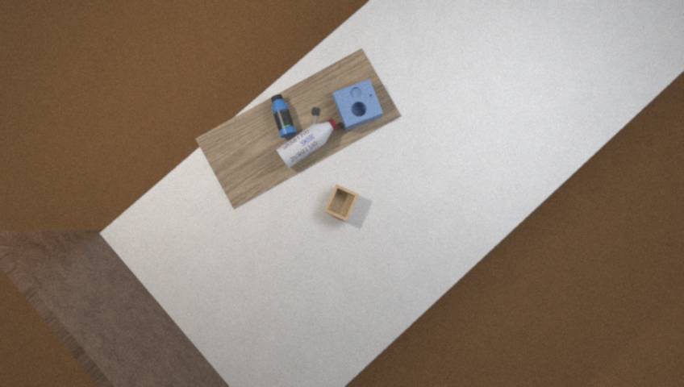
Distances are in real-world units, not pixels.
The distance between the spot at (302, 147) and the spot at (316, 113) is 4.7 inches.
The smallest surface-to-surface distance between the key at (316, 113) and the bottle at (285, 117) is 2.1 inches.
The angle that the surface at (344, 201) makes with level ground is 0°.
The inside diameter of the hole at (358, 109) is 1.5 inches.
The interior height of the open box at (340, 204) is 1.3 inches.
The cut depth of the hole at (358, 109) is 1.6 inches.
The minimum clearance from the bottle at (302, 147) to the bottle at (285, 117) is 0.4 inches.
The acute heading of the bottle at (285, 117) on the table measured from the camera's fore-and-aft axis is 21°.
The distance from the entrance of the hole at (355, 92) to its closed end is 0.3 inches.
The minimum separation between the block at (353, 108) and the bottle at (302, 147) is 0.7 inches.
